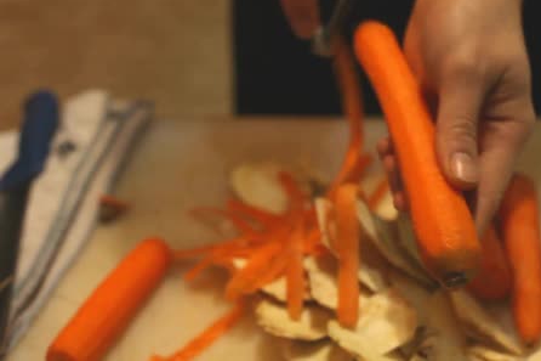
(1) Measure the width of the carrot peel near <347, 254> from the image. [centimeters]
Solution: Maybe 1.3 cm.
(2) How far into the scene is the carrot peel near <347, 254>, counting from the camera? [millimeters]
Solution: Roughly 647 mm from the viewpoint.
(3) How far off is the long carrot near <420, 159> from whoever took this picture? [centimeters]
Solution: Depth: 59.1 cm.
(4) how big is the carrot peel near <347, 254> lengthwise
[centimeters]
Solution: My estimate is 9.2 cm.
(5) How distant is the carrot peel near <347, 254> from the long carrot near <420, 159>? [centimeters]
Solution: 9.4 cm or so.
